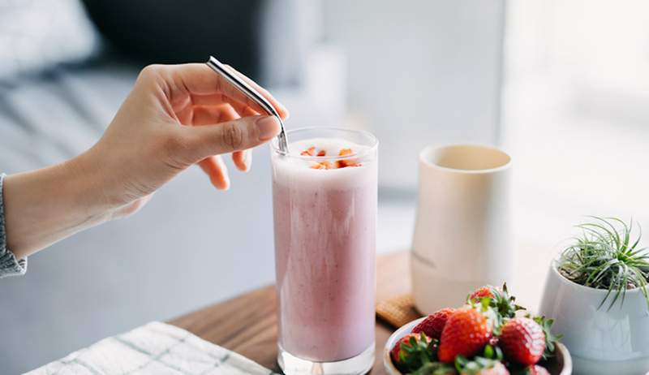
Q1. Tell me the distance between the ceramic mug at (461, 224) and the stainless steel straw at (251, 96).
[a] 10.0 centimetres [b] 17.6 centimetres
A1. [b] 17.6 centimetres

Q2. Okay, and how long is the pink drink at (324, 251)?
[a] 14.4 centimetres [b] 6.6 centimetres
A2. [a] 14.4 centimetres

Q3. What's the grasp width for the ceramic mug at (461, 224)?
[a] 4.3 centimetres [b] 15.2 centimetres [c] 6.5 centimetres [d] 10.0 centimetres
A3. [c] 6.5 centimetres

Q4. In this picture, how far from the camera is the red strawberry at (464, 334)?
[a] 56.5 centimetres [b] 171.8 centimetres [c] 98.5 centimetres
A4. [a] 56.5 centimetres

